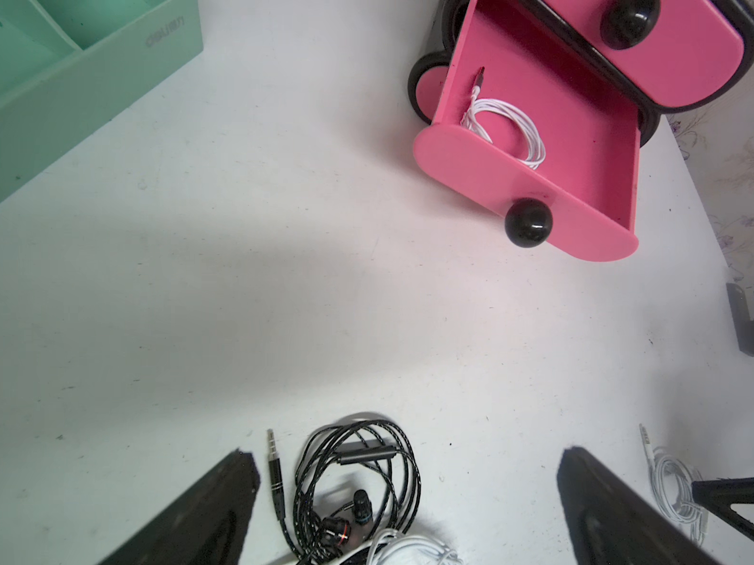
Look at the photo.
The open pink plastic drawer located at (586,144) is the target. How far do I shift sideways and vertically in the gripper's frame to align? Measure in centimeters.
Right: 15.5 centimeters and up: 6.3 centimeters.
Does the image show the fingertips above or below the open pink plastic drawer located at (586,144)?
Below.
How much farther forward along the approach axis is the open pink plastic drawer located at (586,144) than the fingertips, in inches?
9.4 inches.
